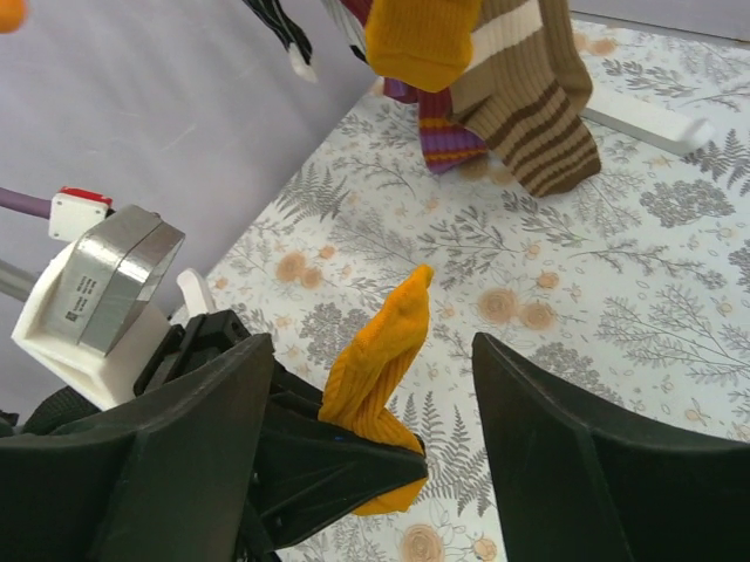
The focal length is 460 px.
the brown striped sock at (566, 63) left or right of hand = right
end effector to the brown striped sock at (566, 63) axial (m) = 0.261
